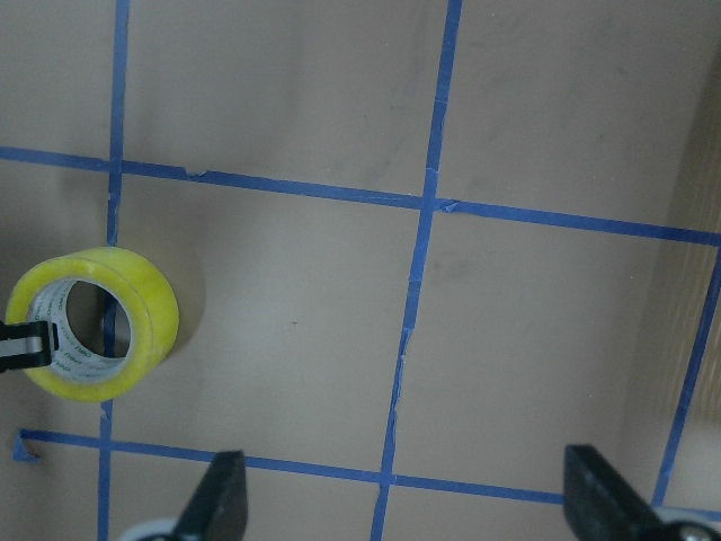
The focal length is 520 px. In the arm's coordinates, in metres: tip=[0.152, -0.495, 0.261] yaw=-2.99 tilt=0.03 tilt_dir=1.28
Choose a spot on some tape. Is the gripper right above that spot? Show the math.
Tape: at (81, 374)
Spot straight below the gripper: (384, 302)
Error right in the image ≈ -0.236 m
Error up in the image ≈ -0.046 m
Image right, in the arm's axes = (cos(yaw), sin(yaw)) = (cos(-2.99), sin(-2.99)) = (-0.989, -0.151)
Image up, in the arm's axes = (-sin(yaw), cos(yaw)) = (0.151, -0.989)
Move = error right · image right + error up · image up = -0.236 · (-0.989, -0.151) + (-0.046) · (0.151, -0.989) = (0.226, 0.081) m
Target = tip + move = (0.152, -0.495) + (0.226, 0.081) = (0.378, -0.414) m
Length of the move = √(0.226² + 0.081²) = 0.240 m
Lined up (within 0.02 m)? 0.240 ≥ 0.02, so no
